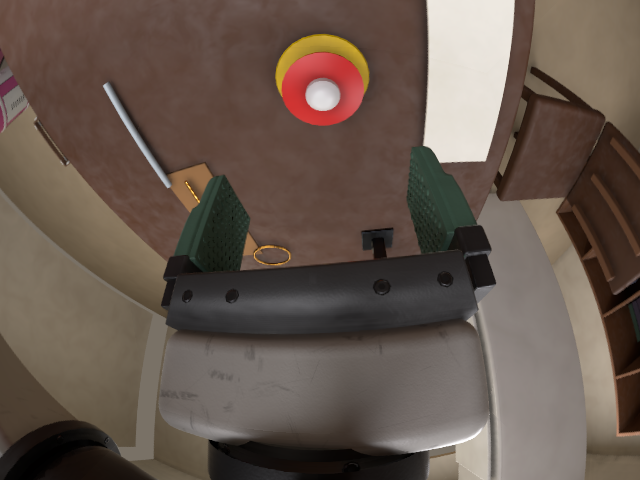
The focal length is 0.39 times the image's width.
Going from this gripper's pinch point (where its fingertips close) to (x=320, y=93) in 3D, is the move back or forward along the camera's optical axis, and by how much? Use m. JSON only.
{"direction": "forward", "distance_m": 0.074}

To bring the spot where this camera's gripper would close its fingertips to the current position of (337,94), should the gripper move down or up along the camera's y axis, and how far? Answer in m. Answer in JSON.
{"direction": "up", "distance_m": 0.111}

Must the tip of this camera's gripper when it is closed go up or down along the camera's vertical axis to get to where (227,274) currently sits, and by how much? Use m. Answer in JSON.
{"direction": "down", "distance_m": 0.040}

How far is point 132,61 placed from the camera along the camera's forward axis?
0.201m

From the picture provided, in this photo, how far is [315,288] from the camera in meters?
0.066

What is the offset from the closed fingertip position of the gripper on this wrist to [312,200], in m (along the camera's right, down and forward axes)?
(-0.014, -0.042, 0.314)

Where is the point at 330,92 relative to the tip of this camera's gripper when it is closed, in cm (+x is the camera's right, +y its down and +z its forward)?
(1.0, -10.9, 7.5)

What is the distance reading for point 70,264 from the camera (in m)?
2.251

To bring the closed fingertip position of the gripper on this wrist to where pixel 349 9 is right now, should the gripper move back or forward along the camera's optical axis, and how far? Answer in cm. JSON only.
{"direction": "forward", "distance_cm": 5.6}

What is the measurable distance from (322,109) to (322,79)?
3.1 centimetres

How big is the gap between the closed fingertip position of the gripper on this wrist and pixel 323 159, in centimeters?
25.7

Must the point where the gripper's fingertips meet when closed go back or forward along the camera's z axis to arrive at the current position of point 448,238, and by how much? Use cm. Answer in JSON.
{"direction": "back", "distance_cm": 5.0}

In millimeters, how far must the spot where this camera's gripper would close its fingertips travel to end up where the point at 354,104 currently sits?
161

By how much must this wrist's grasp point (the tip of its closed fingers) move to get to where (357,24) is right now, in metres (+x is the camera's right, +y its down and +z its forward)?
(0.042, -0.213, 0.072)

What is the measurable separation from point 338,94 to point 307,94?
0.098 feet

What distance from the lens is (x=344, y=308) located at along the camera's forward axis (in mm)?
61

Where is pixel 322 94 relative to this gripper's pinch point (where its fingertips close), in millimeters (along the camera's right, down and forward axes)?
(2, -107, 75)

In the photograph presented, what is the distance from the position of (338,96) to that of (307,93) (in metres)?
0.030

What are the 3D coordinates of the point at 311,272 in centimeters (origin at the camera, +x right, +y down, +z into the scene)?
(-0.2, 0.9, 6.9)

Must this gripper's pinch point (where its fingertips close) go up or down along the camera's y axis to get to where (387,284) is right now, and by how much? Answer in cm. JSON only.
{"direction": "down", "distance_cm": 4.1}
